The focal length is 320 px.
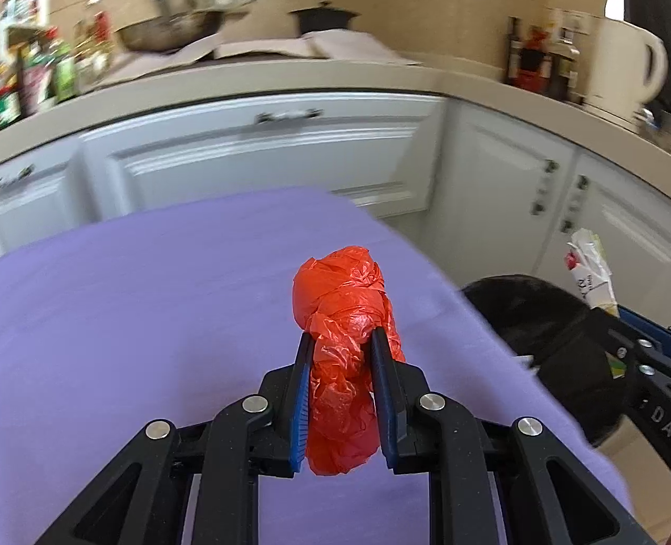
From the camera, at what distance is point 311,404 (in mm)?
99

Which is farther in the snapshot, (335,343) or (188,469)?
(335,343)

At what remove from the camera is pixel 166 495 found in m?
0.05

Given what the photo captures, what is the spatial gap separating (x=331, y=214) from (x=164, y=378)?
0.853 ft

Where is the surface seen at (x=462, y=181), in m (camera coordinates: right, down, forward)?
(0.313, -0.224, 0.728)

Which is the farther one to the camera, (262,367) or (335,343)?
(262,367)

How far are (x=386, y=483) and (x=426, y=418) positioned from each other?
10.8cm

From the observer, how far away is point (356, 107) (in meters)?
0.59

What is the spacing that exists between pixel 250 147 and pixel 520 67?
86.9 cm

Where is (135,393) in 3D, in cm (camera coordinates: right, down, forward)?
(-13.7, 8.4, 17.9)

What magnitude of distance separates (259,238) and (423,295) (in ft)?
0.58

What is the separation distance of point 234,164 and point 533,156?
584mm

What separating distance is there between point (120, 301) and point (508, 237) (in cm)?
71.1

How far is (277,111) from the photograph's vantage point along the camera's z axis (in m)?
0.53

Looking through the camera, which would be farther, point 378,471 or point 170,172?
point 170,172

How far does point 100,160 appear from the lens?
0.43 m

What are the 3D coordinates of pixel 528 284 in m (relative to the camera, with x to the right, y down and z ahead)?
(0.278, 0.019, 0.404)

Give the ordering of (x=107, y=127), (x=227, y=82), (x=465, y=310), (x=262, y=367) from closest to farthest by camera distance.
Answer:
(x=262, y=367) < (x=465, y=310) < (x=107, y=127) < (x=227, y=82)

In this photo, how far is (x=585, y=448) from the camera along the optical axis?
0.471ft

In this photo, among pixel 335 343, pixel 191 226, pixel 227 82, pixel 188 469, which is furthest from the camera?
pixel 227 82

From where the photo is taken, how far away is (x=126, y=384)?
183 millimetres

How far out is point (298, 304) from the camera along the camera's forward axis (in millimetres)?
133

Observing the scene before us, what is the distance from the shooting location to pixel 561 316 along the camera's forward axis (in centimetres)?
38.9
